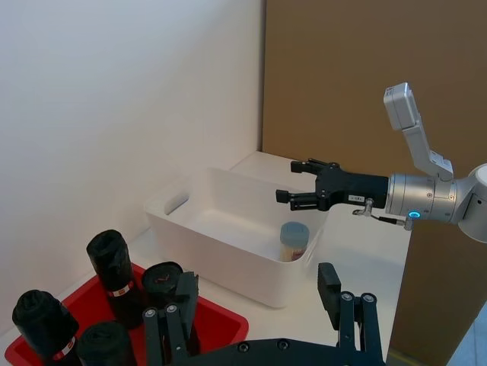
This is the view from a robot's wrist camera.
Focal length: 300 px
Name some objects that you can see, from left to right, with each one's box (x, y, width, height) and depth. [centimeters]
red plastic tray: [5, 265, 243, 101], 39.9 cm
black plastic bag roll: [12, 290, 69, 76], 29.8 cm
black plastic bag roll: [76, 322, 61, 44], 25.7 cm
black plastic bag roll: [87, 230, 58, 99], 36.0 cm
black plastic bag roll: [142, 262, 41, 47], 32.0 cm
white plastic bin: [145, 169, 181, 138], 65.0 cm
jar with blue lid: [280, 222, 30, 40], 49.9 cm

